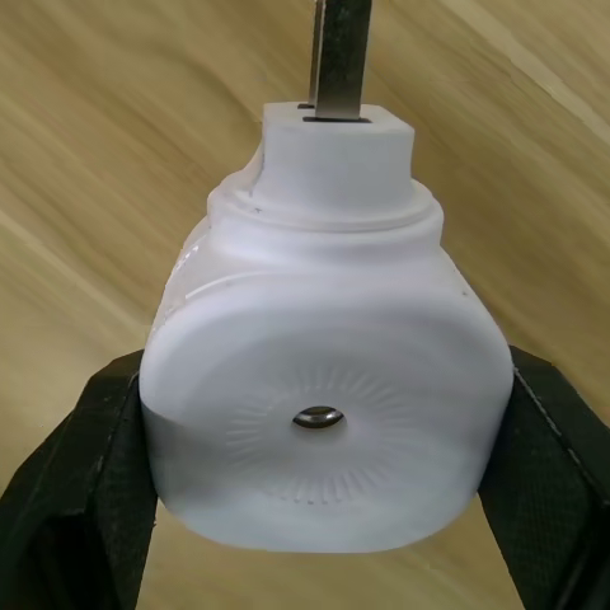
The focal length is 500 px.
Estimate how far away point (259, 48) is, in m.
0.139
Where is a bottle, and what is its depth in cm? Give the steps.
Location: (327, 369)
Edge pixels: (154, 323), (501, 333)
Size in the image = √((501 - 154)² + (333 - 323)²) = 347 px
Actual size ≈ 4.9 cm
Distance = focal length · actual size / size in the image = 500 · 4.9 / 347 = 7.1 cm
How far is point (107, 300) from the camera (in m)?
0.142
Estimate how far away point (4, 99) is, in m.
0.142
